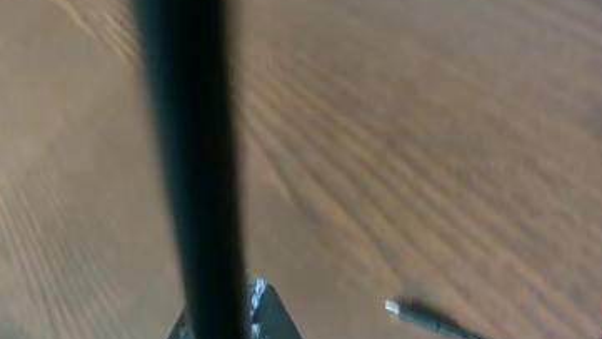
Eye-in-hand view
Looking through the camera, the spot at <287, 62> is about 41.8 centimetres away.
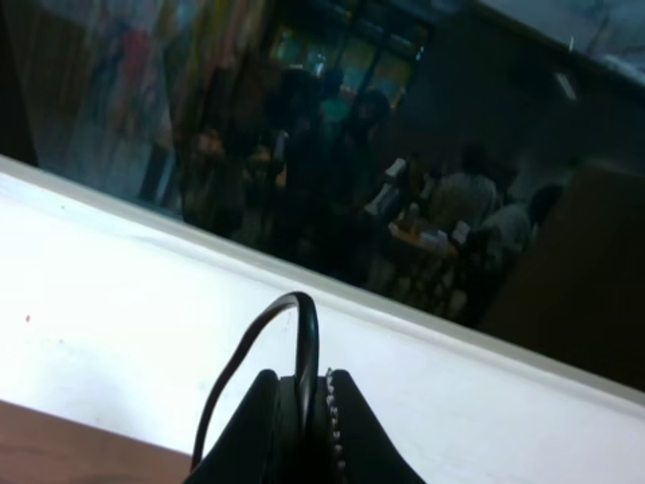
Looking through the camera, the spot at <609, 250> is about 71.8 centimetres away.
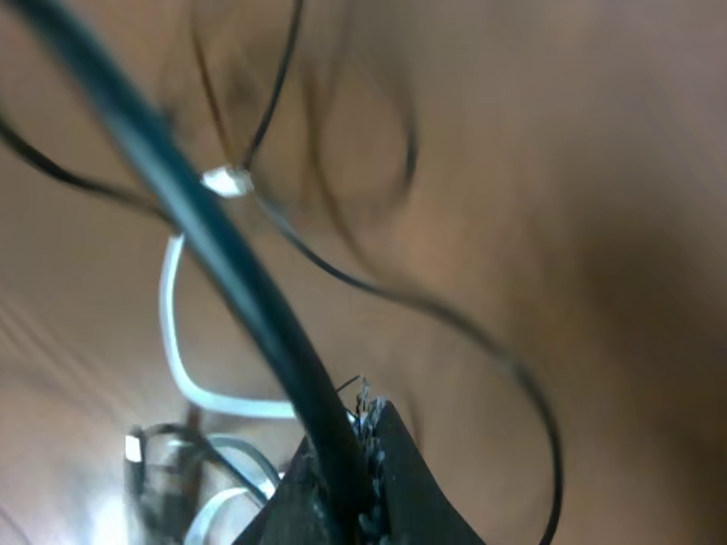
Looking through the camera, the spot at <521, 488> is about 29.1 centimetres away.
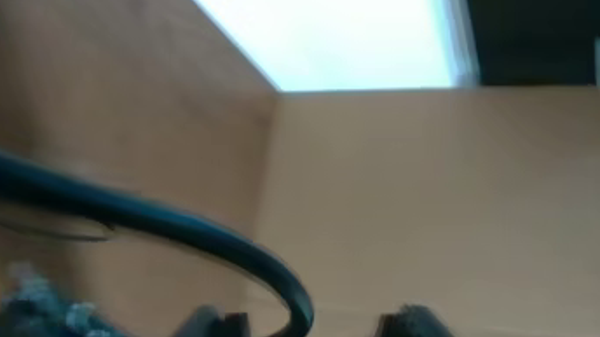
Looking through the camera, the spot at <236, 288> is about 103.2 centimetres away.
